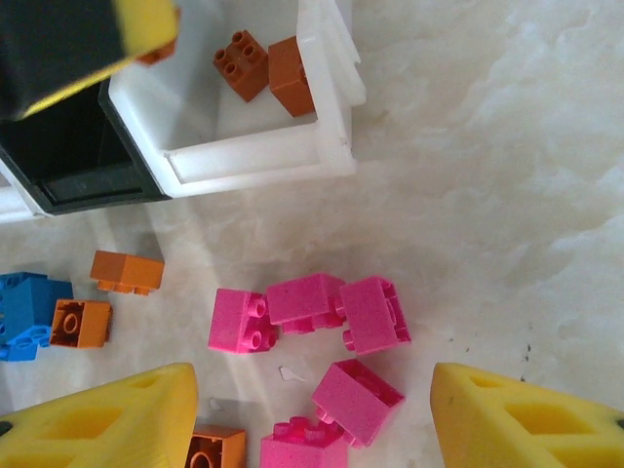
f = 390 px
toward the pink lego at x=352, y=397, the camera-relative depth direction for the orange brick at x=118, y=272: closer
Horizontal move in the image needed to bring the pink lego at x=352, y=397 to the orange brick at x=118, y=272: left.
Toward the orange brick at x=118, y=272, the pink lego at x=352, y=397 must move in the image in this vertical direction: up.
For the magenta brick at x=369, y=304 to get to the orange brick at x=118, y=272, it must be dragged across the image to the left.
